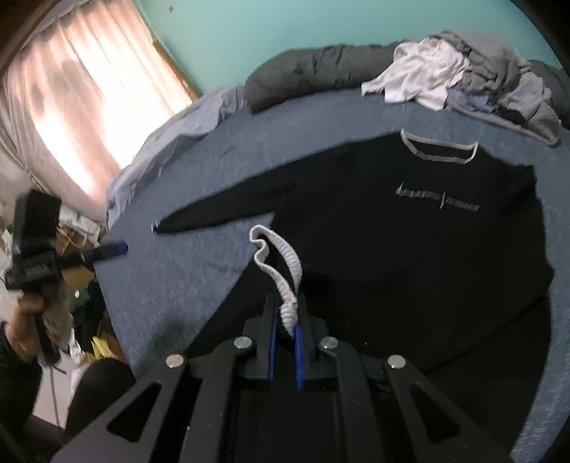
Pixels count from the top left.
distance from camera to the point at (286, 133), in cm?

Maybe 61.1 cm.

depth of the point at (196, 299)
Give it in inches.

Maybe 13.4 in.

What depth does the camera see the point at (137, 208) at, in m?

0.774 m.

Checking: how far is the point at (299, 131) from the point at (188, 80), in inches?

~70.4 in

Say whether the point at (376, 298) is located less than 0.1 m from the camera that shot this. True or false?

false

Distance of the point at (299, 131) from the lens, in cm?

The camera is 58.3 cm from the point at (299, 131).

